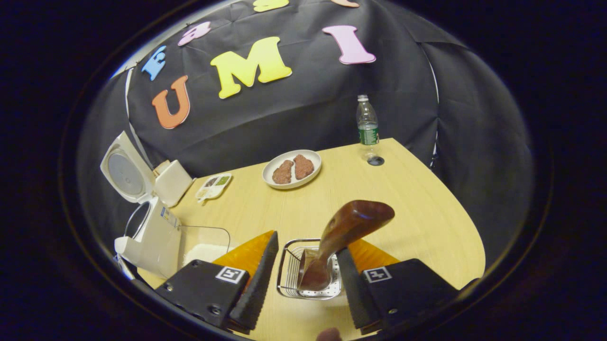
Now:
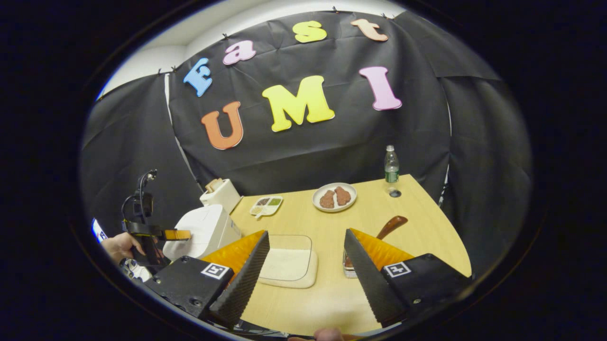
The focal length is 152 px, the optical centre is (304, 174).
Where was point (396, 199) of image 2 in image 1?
[377, 168]
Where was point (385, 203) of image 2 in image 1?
[361, 174]
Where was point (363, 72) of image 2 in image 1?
[326, 30]
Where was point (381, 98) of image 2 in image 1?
[349, 52]
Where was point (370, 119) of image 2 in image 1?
[336, 74]
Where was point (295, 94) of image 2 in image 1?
[245, 57]
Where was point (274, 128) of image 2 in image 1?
[221, 94]
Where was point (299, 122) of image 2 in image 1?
[250, 84]
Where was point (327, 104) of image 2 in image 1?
[282, 62]
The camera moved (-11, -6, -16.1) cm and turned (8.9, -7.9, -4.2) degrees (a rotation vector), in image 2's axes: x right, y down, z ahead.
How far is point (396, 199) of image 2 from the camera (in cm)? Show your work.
Match in image 1: (377, 168)
Lens distortion: too large to triangulate
Depth ≈ 53.7 cm
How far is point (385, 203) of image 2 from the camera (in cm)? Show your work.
Match in image 1: (361, 174)
Lens distortion: too large to triangulate
Depth ≈ 54.0 cm
